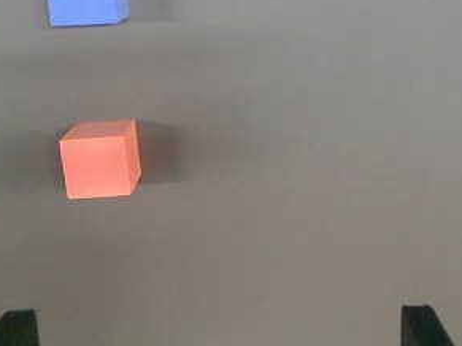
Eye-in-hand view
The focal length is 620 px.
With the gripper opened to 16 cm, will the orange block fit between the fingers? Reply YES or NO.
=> YES.
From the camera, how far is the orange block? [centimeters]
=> 58.9
